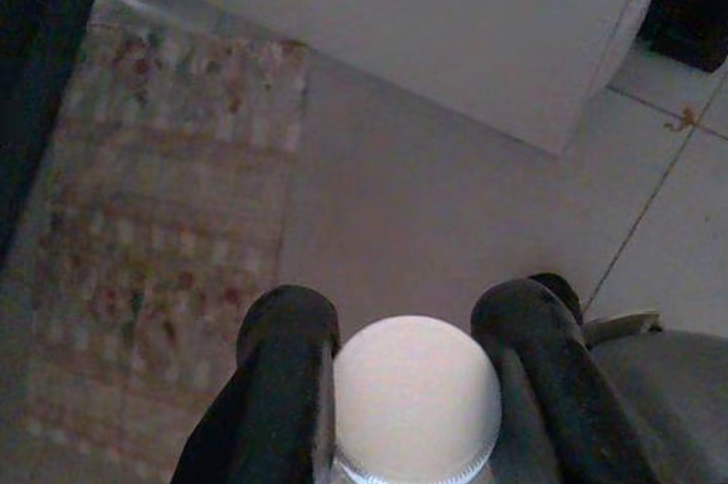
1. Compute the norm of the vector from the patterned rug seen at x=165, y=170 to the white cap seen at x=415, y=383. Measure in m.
0.723 metres
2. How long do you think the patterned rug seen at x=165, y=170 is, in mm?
604 millimetres
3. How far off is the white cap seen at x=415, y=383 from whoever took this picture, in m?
0.083 metres
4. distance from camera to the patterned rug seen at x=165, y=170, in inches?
28.6 inches
